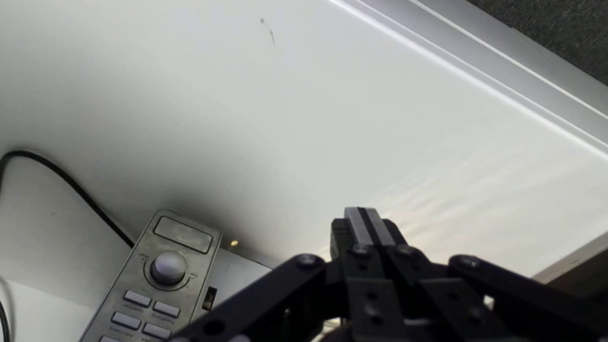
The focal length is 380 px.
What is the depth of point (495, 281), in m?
0.112
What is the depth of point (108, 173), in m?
0.416
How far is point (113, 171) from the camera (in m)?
0.414
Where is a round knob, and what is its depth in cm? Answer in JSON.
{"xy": [167, 270], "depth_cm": 35.4}
